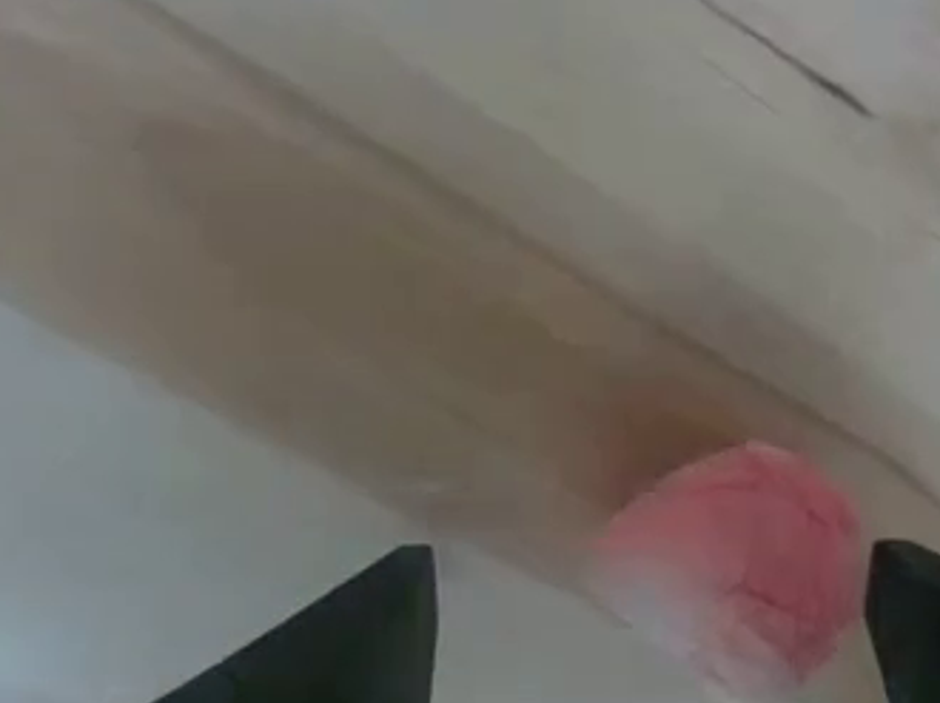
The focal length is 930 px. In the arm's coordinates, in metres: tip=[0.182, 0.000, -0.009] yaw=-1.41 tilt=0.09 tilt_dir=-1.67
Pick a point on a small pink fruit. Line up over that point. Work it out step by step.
Small pink fruit: pixel (739, 562)
Spot straight below the gripper: (657, 576)
Error right in the picture ≈ 0.007 m
Error up in the picture ≈ 0.006 m
Picture right, in the arm's axes = (cos(yaw), sin(yaw)) = (cos(-1.41), sin(-1.41)) = (0.160, -0.987)
Picture up, in the arm's axes = (-sin(yaw), cos(yaw)) = (0.987, 0.160)
Move = error right · picture right + error up · picture up = 0.007 · (0.160, -0.987) + 0.006 · (0.987, 0.160) = (0.007, -0.006) m
Target = tip + move = (0.182, 0.000) + (0.007, -0.006) = (0.189, -0.006) m
Length of the move = √(0.007² + (-0.006)²) = 0.009 m
Lined up already (within 0.02 m)? 0.009 < 0.02, so yes
